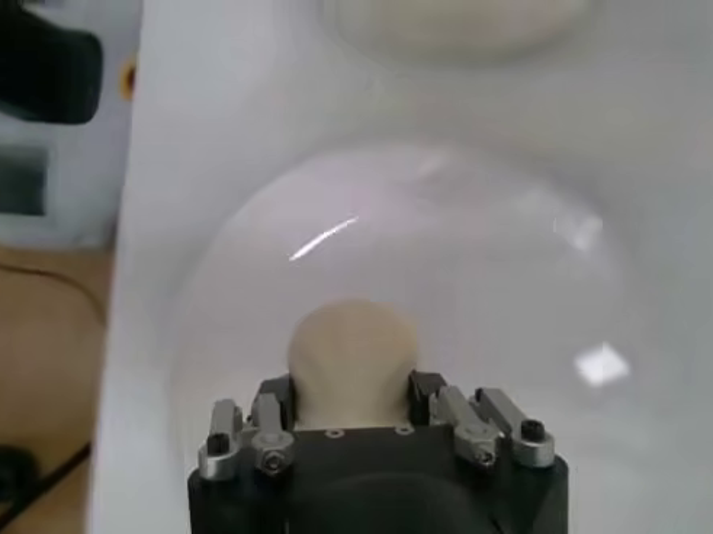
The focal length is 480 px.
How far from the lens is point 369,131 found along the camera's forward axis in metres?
0.338

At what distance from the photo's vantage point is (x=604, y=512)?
1.070 feet

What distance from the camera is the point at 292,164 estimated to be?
331 millimetres

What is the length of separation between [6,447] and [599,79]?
1.232 metres

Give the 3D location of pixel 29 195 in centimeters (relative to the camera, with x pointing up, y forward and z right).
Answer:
(12.7, 80.6, -57.6)

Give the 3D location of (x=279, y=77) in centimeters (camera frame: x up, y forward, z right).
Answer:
(13.3, 33.6, -5.5)

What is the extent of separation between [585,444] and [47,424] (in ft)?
3.562

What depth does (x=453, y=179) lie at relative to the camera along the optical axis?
318 millimetres

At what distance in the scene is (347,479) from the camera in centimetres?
13.7

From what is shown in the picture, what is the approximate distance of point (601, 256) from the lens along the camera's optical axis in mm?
332

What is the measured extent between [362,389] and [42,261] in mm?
1052

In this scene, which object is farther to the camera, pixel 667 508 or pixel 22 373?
pixel 22 373

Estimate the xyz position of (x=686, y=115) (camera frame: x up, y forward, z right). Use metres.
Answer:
(0.108, 0.355, 0.235)

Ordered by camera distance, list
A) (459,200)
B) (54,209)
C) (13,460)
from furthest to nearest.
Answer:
1. (13,460)
2. (54,209)
3. (459,200)

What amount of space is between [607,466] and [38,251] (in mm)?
1118

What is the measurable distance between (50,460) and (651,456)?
3.692ft

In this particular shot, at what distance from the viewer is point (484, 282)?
0.329m

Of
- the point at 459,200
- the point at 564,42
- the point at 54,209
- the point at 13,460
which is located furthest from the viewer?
the point at 13,460

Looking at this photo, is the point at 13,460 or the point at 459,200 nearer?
the point at 459,200

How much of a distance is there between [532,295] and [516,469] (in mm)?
198

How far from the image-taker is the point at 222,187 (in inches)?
12.82

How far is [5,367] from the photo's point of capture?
3.251 ft

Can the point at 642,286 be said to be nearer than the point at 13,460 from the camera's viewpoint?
Yes
